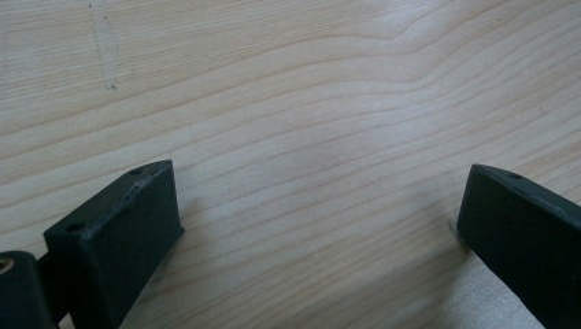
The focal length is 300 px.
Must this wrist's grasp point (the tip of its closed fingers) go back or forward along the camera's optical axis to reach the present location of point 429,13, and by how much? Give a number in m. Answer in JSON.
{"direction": "forward", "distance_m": 0.029}

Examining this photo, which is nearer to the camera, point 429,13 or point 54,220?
point 54,220

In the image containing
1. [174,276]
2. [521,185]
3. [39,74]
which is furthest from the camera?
[39,74]

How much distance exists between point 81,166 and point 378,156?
10.8cm

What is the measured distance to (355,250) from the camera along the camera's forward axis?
0.314 feet

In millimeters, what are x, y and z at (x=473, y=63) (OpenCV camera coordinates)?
(80, -44, 129)

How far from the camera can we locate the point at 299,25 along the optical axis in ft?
0.451

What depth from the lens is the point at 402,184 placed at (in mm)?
105

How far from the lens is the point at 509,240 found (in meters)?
0.071

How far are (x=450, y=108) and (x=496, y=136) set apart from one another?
2.0 cm

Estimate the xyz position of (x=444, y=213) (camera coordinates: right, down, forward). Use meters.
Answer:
(0.053, 0.016, 0.101)

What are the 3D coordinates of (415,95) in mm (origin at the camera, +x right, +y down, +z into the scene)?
(51, -29, 122)

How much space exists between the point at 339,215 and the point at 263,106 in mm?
52

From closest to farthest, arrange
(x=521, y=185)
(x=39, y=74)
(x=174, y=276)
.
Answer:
1. (x=521, y=185)
2. (x=174, y=276)
3. (x=39, y=74)

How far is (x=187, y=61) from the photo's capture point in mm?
127

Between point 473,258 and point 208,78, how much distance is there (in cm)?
11.7

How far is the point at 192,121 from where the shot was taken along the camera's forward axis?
0.115 metres

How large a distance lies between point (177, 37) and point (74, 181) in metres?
0.074

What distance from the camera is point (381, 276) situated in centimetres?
9.2

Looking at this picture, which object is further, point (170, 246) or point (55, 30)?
point (55, 30)

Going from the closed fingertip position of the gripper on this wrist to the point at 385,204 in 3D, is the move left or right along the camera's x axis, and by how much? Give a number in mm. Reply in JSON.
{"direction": "right", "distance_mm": 23}

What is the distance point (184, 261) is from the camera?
94 millimetres

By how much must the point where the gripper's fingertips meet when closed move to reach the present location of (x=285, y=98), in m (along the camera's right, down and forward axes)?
(-0.012, -0.034, 0.007)

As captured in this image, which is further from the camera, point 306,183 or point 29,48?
point 29,48

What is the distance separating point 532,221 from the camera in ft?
0.212

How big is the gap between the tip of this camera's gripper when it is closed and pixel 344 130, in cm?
2.3
